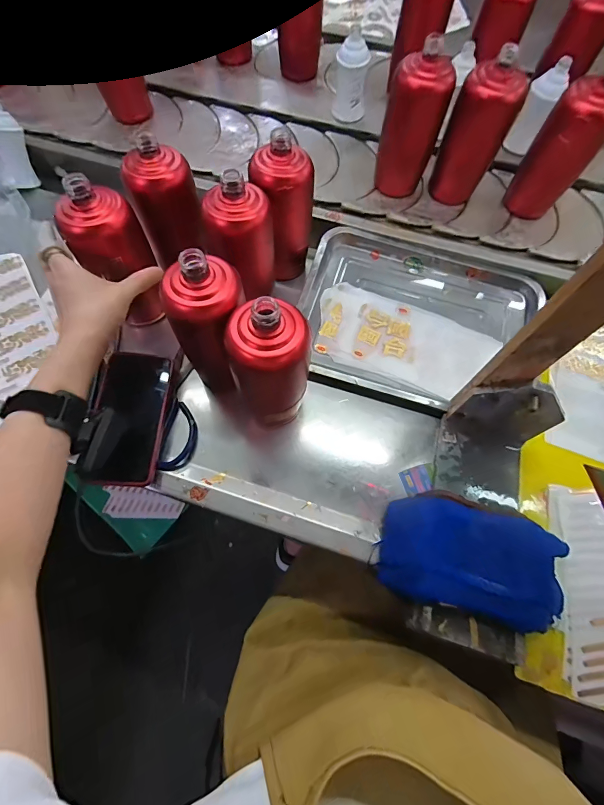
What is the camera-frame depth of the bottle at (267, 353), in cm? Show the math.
Opposite edges: (257, 298), (287, 423)
True size across the line of sight ≈ 13.9 cm
Size in pixels = √((287 − 257)² + (423 − 298)²) = 129 px
Focal length ≈ 350 px
Depth = focal length × true size / size in pixels = 350 × 13.9 / 129 = 37.7 cm
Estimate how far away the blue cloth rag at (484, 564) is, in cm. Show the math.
Opposite edges: (380, 536), (563, 592)
True size across the line of sight ≈ 20.6 cm
Size in pixels = √((563 − 380)² + (592 − 536)²) = 191 px
Depth = focal length × true size / size in pixels = 350 × 20.6 / 191 = 37.7 cm
